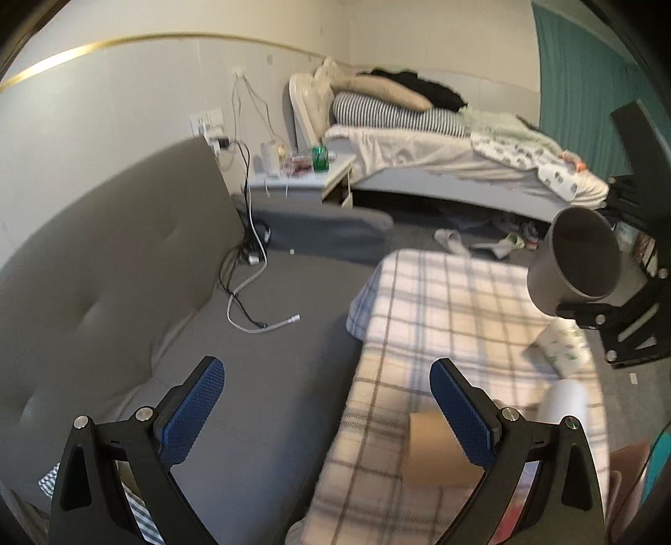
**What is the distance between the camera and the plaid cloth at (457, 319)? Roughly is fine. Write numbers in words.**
thirty-five centimetres

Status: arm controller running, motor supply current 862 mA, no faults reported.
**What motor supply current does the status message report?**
The reported motor supply current is 862 mA.

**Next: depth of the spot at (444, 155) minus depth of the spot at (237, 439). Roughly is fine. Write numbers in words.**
seventy-three centimetres

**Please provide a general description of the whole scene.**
The photo shows a lived-in room with a grey sofa on the left, a cloth-covered surface bearing several objects on the right, and a bed with pillows and bedding in the background. A small white table stands between the sofa and the bed, and cables hang down from the wall onto the sofa. Black robotic gripper parts are visible at the bottom and at the right edge.

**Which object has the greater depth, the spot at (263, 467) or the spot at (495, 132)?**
the spot at (495, 132)

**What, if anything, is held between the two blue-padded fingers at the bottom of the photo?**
Nothing; the fingers are empty.

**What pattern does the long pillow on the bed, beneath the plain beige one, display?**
The pillow has a pattern of dark and light stripes.

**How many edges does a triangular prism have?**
Nine edges.

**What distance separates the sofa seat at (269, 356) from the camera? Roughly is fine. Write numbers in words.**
fifty-six centimetres

